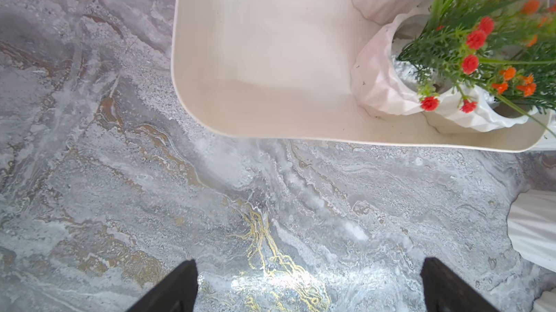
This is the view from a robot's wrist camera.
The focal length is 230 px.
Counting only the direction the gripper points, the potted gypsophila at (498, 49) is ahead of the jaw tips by 95 mm.
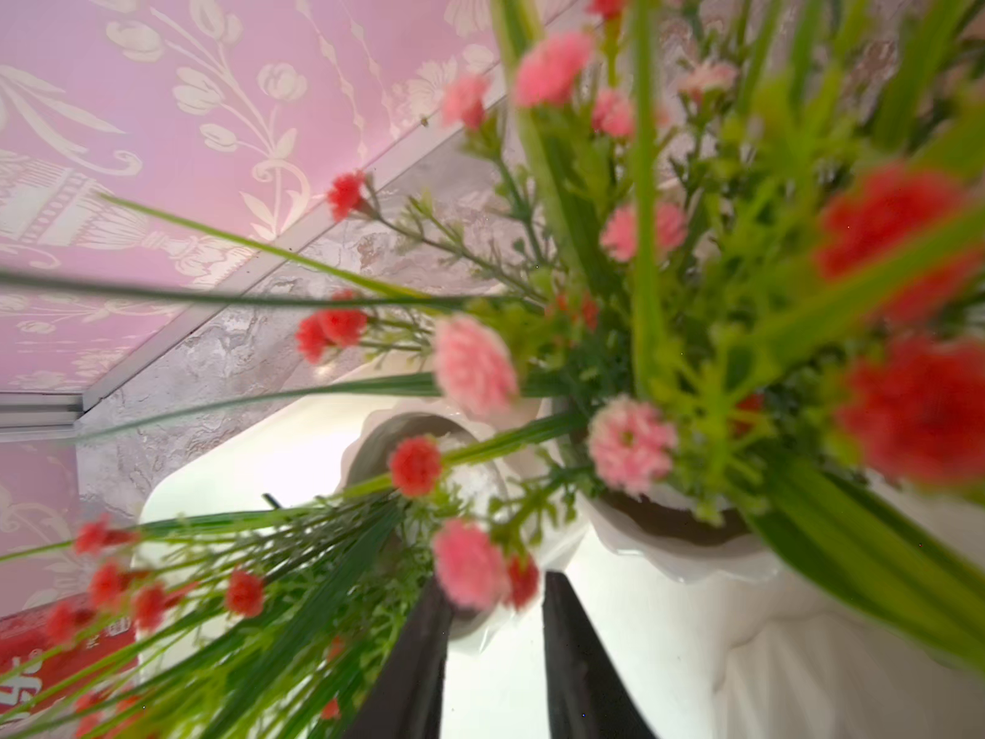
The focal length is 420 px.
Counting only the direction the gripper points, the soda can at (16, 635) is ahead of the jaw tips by 109 mm.
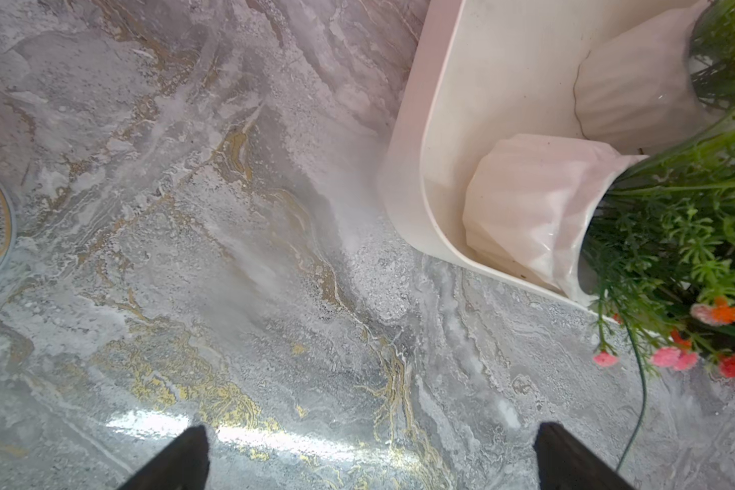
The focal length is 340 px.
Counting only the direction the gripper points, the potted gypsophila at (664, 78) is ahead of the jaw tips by 201 mm.
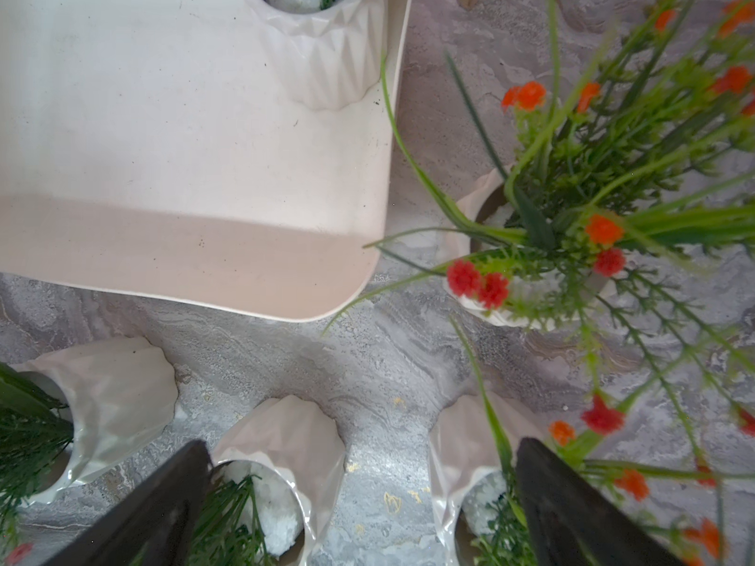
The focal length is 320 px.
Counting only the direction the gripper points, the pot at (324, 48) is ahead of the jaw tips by 164 mm.
